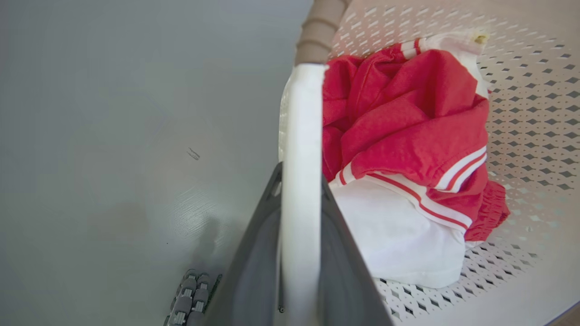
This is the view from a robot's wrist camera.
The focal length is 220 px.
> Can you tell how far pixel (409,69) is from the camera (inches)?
Looks like 6.7 in.
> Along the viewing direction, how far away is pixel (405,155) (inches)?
I'd say 5.4 in.
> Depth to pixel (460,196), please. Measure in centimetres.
16.3 cm or so.
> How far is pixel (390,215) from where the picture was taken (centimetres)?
Approximately 16.2 cm.
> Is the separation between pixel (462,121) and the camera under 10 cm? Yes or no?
No.
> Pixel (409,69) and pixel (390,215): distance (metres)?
Somewhere around 0.113 m.
